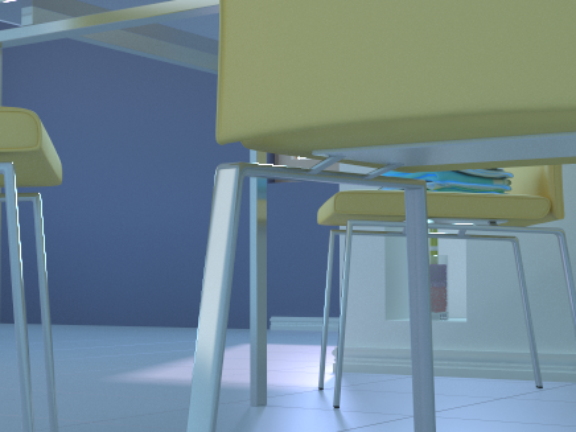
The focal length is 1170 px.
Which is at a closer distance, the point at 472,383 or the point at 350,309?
the point at 472,383

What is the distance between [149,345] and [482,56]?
11.4 feet

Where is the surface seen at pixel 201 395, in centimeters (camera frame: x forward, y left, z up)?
(91, 7, -14)

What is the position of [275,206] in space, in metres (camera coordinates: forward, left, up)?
(5.70, 0.06, 0.04)

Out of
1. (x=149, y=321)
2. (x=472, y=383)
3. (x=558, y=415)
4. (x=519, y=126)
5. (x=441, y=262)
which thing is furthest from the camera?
(x=149, y=321)

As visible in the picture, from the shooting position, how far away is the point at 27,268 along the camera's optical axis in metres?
6.64

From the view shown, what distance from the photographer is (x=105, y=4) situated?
1.52 meters

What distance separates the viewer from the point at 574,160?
3.80ft

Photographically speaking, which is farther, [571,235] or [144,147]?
[144,147]

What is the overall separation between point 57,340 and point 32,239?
2089mm

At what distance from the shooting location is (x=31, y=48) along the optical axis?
22.0 feet

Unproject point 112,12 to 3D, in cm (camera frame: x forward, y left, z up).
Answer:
(145, 22, 25)

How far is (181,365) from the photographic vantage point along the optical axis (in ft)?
10.3

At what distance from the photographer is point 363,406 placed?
2.07m

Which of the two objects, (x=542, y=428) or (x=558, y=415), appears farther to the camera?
(x=558, y=415)

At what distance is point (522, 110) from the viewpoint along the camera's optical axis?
80 cm

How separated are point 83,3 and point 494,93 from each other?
32.9 inches

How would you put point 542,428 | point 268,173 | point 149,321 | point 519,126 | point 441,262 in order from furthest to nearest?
1. point 149,321
2. point 441,262
3. point 542,428
4. point 268,173
5. point 519,126

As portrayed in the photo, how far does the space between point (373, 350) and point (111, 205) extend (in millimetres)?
3671

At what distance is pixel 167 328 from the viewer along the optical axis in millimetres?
5891

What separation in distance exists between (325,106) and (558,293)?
5.99 feet

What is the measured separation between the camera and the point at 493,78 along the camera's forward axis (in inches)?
32.1

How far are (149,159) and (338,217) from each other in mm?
4115
